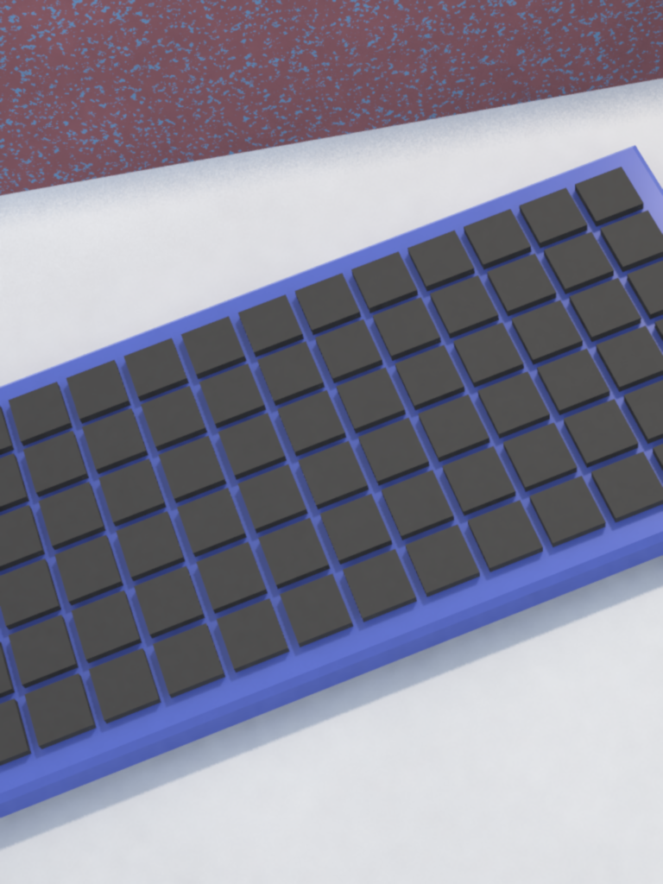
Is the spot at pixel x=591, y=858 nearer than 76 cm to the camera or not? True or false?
True
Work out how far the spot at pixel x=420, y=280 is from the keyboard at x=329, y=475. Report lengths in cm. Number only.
7.4
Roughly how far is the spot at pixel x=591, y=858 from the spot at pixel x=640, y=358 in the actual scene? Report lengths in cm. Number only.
14.4
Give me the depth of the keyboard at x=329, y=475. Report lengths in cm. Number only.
44.3
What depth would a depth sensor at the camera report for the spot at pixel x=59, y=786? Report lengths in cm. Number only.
41.8
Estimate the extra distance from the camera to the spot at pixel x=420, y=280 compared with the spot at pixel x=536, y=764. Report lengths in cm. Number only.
6.3
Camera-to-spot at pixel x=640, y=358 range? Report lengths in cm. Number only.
44.8
